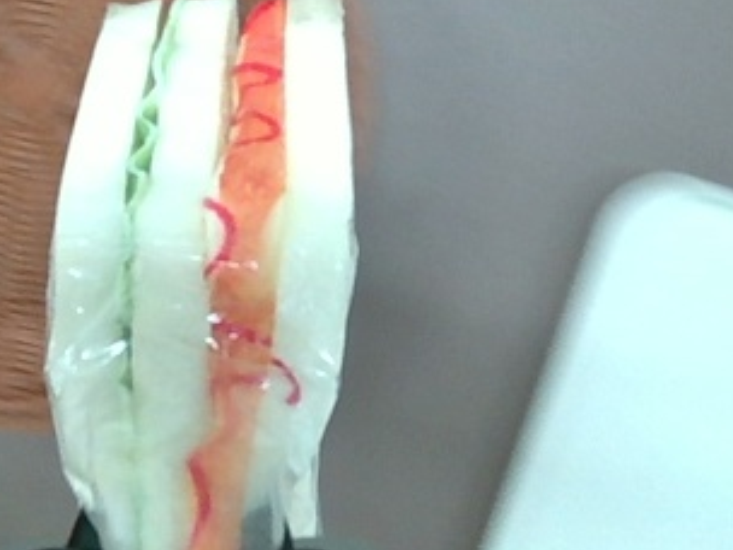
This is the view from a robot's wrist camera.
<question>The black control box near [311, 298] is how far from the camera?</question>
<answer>Black control box not visible</answer>
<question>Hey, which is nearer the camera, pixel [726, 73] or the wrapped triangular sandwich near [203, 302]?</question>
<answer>The wrapped triangular sandwich near [203, 302]</answer>
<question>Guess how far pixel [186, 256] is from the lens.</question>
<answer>5.4 inches</answer>
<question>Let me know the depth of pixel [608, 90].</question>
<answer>17.1 inches</answer>
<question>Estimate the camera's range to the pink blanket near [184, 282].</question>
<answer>Pink blanket not visible</answer>
